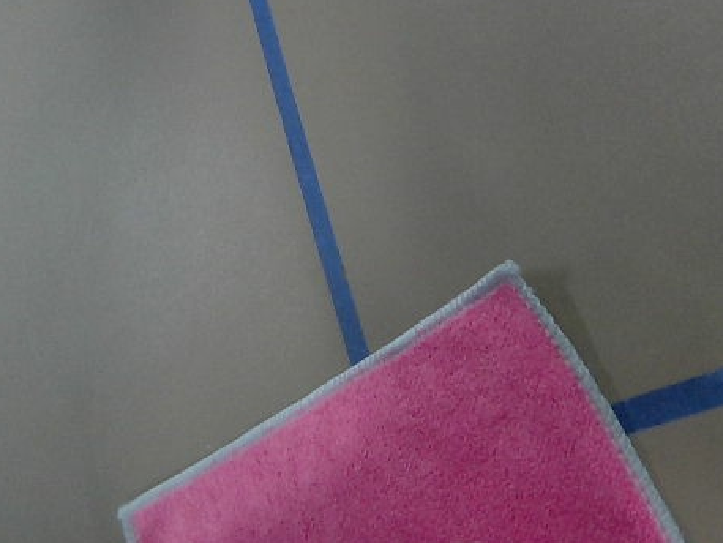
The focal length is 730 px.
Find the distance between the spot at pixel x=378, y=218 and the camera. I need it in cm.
About 29.1 cm.
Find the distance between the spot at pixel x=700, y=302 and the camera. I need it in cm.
About 21.6 cm.
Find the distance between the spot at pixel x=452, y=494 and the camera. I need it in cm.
About 26.2 cm.
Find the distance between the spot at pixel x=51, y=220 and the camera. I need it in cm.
About 43.3 cm.
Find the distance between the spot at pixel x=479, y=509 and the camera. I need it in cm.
About 25.6 cm.
